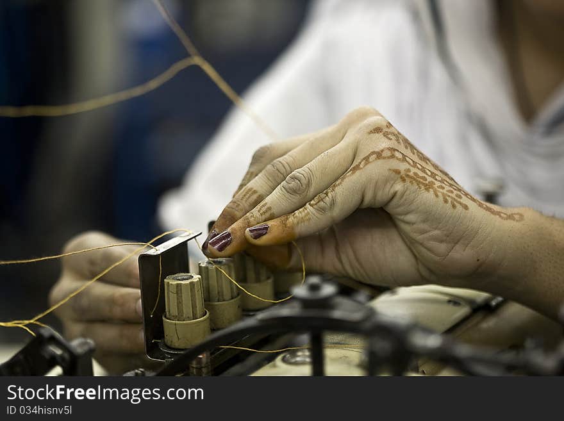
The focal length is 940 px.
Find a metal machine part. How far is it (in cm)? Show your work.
Location: (155, 288)
Endpoints: (147, 355), (170, 239)
Size in the image = √((170 − 147)² + (355 − 239)²) = 118 px
Physical size ≈ 5.5 cm
Distance = focal length × physical size / size in the image = 940 × 5.5 / 118 = 43.8 cm
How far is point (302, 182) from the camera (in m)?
0.446
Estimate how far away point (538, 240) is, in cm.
48.9
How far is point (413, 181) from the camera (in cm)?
45.0
